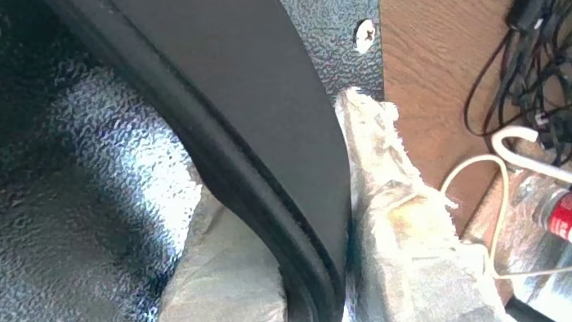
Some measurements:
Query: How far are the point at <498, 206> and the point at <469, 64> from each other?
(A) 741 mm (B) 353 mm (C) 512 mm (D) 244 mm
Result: (D) 244 mm
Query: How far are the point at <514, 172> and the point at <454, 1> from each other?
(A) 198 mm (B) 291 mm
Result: (B) 291 mm
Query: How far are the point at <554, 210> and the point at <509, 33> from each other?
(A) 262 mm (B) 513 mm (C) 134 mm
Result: (A) 262 mm
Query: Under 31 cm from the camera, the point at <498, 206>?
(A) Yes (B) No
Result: (B) No
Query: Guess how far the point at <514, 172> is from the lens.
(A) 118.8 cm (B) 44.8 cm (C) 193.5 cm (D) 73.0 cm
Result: (D) 73.0 cm
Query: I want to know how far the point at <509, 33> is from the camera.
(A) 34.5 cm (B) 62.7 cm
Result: (B) 62.7 cm
